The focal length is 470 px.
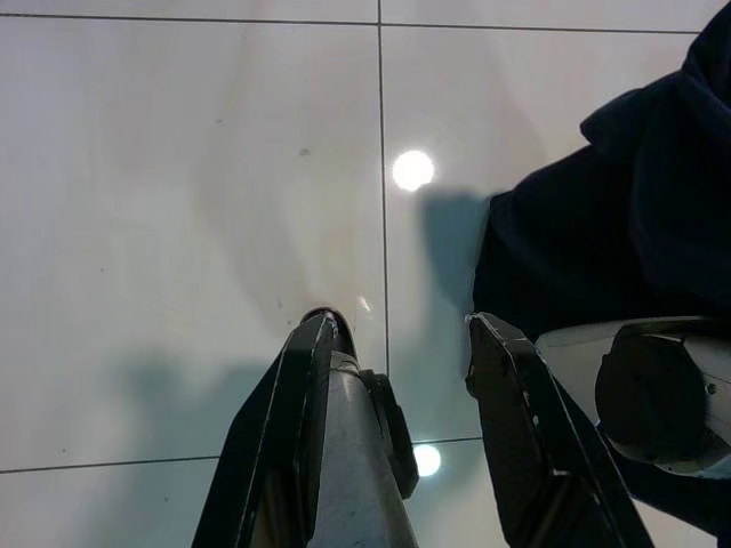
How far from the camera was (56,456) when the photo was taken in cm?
58.7

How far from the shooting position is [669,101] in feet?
0.930

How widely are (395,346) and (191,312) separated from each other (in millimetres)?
279

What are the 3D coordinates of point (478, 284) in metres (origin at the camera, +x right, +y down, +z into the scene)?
(0.156, 0.021, 0.631)

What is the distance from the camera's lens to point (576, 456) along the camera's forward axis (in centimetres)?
6.8

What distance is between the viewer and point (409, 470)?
26.7 cm

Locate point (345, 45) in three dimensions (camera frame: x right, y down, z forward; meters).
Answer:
(-0.026, -0.296, 0.602)

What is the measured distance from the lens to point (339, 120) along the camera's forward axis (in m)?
0.603

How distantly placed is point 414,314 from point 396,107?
28.2cm

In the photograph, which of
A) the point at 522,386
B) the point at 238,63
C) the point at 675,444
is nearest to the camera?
the point at 522,386

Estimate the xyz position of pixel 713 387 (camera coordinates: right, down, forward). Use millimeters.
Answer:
(208, 71, 268)

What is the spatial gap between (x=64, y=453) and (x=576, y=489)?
2.307 ft

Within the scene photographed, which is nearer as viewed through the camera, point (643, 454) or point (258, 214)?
point (643, 454)

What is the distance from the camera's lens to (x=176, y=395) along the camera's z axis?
603 mm

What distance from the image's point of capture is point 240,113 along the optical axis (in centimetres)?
58.7

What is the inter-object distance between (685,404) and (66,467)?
0.687 meters

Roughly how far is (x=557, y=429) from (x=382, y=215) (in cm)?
55.2

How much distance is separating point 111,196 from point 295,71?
0.283m

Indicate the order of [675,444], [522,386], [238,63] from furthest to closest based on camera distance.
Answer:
1. [238,63]
2. [675,444]
3. [522,386]

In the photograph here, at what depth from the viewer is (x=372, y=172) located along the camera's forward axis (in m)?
0.610

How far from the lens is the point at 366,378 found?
270 millimetres

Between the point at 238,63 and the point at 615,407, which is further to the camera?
the point at 238,63
